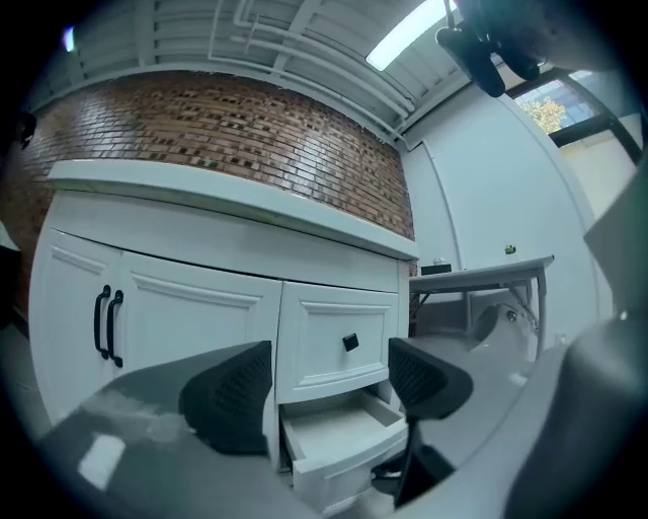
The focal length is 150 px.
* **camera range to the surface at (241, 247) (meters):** 0.226
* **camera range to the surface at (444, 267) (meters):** 0.674
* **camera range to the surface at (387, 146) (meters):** 1.317
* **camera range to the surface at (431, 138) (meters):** 1.049
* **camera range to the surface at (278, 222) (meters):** 0.248
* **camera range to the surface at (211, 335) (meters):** 0.183
